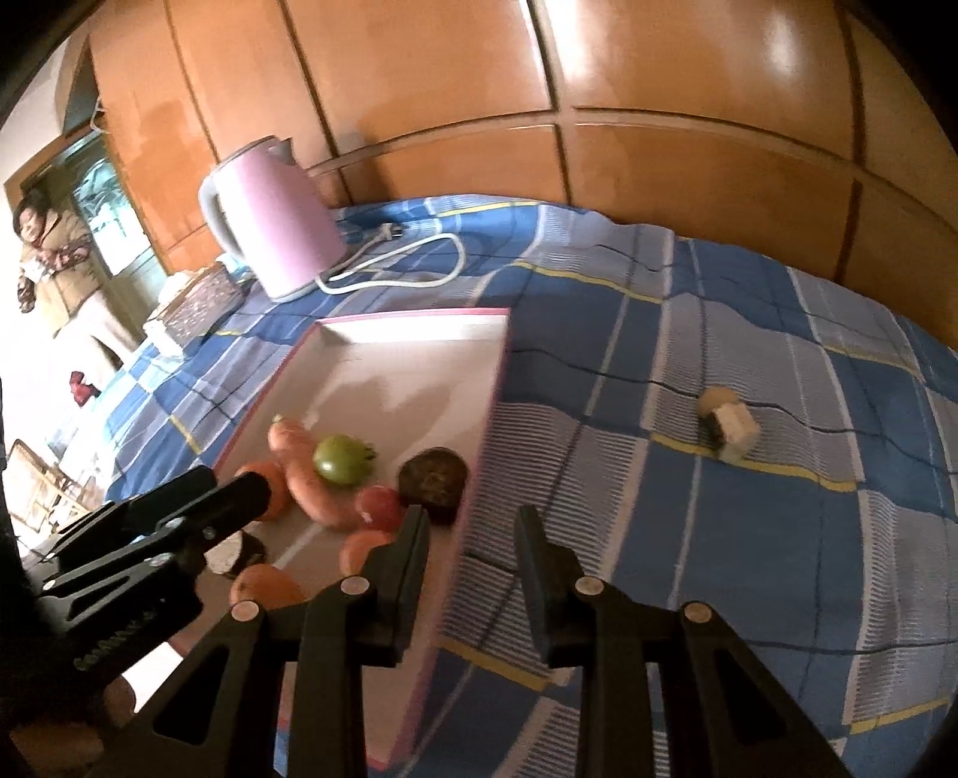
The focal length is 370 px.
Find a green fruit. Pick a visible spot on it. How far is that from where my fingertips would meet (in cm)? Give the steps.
Where the fingertips would meet: pixel (474, 518), depth ~ 12.9 cm
Green fruit: pixel (340, 458), depth ~ 20.7 cm
Forward = object depth - fingertip depth = 20.7 - 12.9 = 7.8 cm
Right of the fingertips ~ -7.8 cm
Down from the fingertips ~ -1.2 cm
Total distance = sqrt(forward**2 + right**2 + down**2) = sqrt(7.8**2 + (-7.8)**2 + (-1.2)**2) = 11.1 cm
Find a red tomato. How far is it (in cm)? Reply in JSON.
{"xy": [377, 503], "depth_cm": 18.4}
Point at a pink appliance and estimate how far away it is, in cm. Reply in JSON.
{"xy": [264, 212], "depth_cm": 37.5}
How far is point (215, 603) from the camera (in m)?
0.177
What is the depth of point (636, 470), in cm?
19.7
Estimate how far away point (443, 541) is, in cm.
18.7
